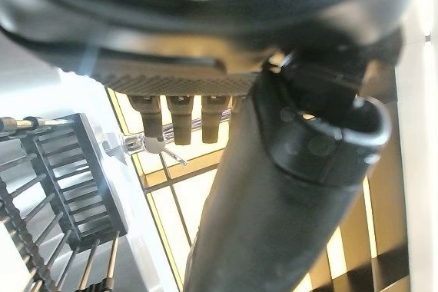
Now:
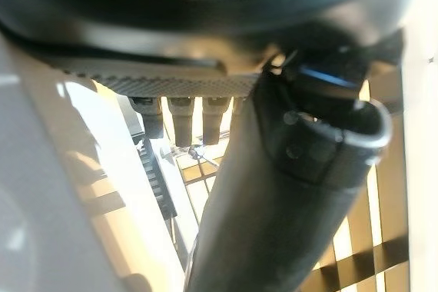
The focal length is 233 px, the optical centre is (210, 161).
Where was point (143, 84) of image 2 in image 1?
on the gripper
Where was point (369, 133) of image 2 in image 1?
on the gripper
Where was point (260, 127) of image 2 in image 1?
on the gripper
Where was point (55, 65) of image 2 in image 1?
on the gripper
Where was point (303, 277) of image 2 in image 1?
on the gripper
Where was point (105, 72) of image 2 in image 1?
on the gripper
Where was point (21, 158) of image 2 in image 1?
out of view
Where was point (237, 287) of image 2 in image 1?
on the gripper
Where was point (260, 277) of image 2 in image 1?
on the gripper
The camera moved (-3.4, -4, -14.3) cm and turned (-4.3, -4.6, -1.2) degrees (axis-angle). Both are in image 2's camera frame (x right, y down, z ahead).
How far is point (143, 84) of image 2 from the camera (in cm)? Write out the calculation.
Match in image 1: it moves with the camera, so can't triangulate
Estimated depth: about 7.3 cm
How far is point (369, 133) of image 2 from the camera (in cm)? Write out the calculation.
Match in image 1: it moves with the camera, so can't triangulate
Estimated depth: about 4.9 cm
